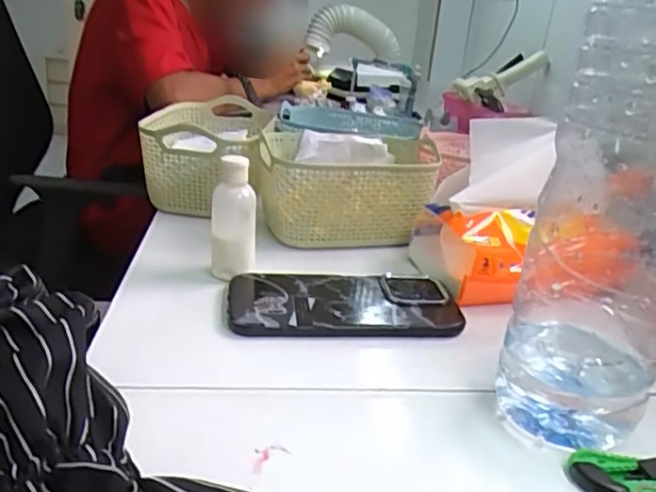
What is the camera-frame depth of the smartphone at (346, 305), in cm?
46.4
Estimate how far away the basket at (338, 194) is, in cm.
60.2
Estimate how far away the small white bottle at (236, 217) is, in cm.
47.3
